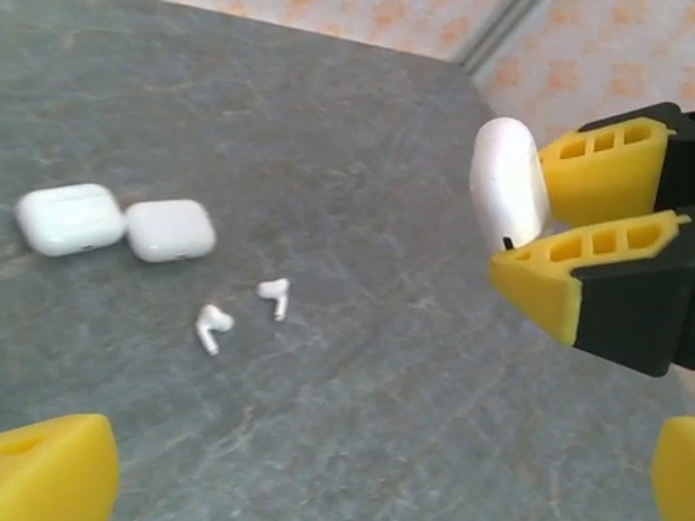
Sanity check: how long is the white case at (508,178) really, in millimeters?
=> 46
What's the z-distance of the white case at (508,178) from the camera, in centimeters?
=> 21.0
